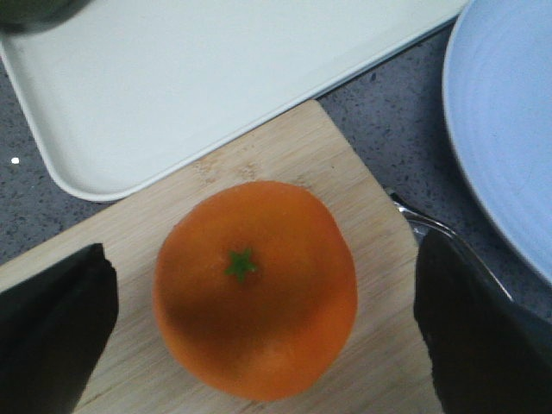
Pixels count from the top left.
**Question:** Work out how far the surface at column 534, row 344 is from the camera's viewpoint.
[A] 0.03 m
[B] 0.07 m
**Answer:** [B] 0.07 m

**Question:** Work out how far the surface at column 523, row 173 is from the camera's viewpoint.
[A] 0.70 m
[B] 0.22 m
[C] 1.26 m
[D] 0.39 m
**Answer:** [B] 0.22 m

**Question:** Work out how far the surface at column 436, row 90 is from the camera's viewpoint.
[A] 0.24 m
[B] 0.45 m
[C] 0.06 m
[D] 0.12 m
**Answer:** [A] 0.24 m

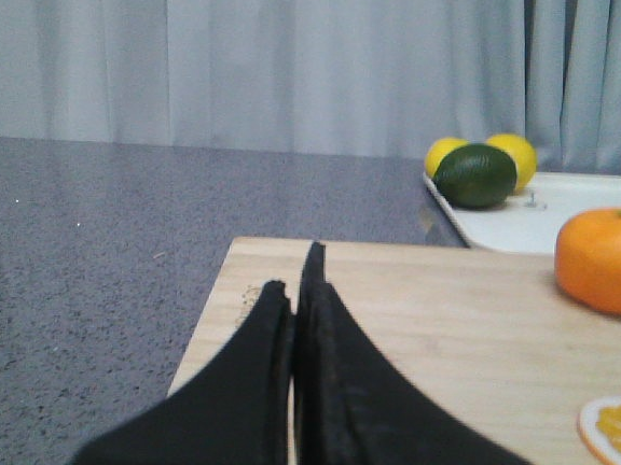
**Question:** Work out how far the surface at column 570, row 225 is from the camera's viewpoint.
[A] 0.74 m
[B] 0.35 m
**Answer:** [B] 0.35 m

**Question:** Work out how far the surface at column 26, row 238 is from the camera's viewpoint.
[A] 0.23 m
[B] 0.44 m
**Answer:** [B] 0.44 m

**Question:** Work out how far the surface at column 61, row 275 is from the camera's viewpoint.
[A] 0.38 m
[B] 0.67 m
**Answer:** [A] 0.38 m

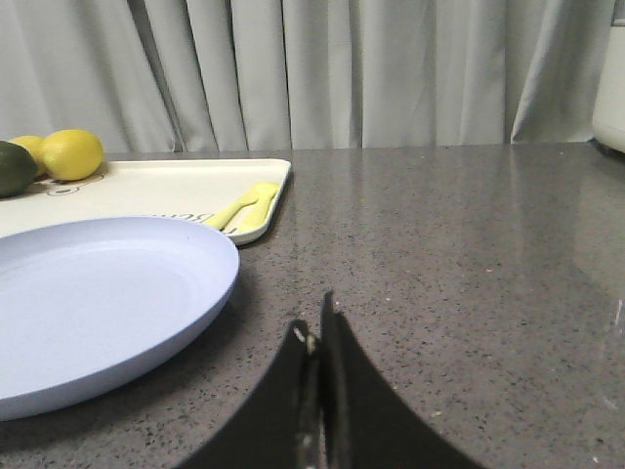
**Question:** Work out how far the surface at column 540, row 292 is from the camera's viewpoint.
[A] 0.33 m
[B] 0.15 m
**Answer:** [A] 0.33 m

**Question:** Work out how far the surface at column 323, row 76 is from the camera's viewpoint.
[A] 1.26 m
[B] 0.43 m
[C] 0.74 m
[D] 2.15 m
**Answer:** [C] 0.74 m

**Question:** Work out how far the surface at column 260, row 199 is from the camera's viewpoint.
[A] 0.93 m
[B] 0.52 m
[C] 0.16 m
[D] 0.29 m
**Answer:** [B] 0.52 m

